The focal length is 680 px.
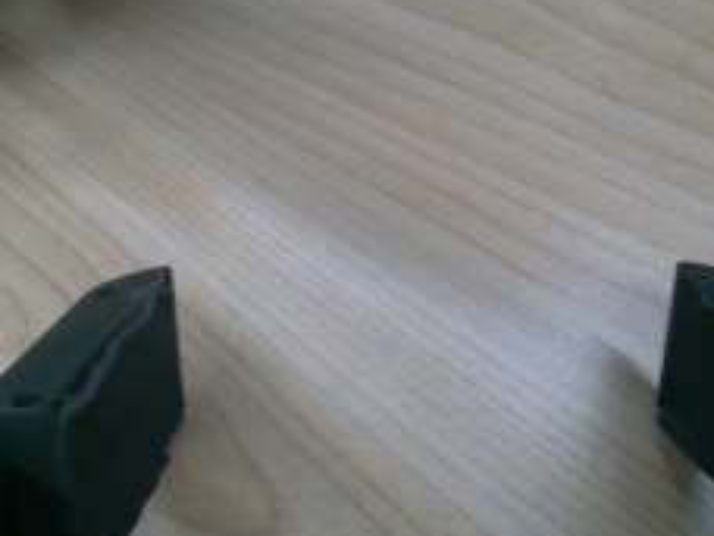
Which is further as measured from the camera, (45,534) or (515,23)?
(515,23)

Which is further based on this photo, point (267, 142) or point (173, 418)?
point (267, 142)

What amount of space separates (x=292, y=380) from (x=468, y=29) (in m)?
0.09

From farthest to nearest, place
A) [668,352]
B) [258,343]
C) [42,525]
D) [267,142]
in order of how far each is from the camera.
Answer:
[267,142]
[258,343]
[668,352]
[42,525]

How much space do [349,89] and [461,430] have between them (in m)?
0.08

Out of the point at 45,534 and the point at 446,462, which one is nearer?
the point at 45,534

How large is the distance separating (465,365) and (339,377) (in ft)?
0.07

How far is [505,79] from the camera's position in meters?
0.15

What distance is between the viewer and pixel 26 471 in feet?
0.20

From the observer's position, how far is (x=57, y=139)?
0.14m

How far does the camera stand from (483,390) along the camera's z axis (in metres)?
0.11

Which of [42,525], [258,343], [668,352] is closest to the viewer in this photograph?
[42,525]

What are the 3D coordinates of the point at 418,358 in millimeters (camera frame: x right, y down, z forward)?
(10, 15, 116)

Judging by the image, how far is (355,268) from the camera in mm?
125

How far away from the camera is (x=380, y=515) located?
0.10m

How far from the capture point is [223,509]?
0.343 ft

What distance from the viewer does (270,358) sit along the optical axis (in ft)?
0.38

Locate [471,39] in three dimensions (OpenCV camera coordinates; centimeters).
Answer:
(2.6, -5.2, 15.3)

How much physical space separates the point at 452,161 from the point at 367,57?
33 millimetres

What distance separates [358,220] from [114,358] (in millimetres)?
67

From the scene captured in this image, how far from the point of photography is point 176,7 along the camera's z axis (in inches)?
6.22

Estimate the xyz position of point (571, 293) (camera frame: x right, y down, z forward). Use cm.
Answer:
(3.8, 0.4, 12.2)

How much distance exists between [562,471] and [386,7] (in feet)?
0.36
